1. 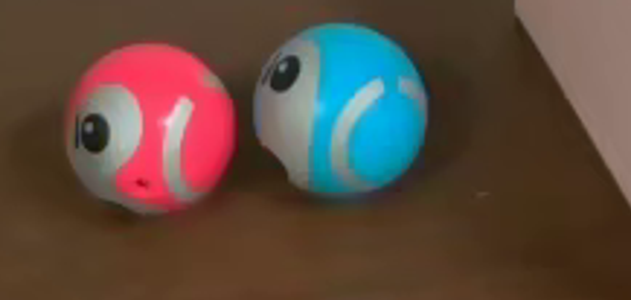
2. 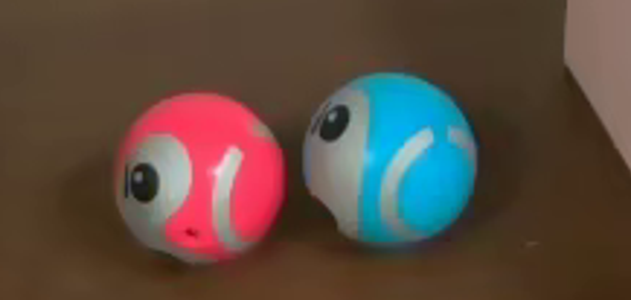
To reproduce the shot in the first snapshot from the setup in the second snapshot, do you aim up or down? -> down
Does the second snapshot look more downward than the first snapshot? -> no
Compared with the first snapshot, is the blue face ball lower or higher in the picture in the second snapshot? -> lower
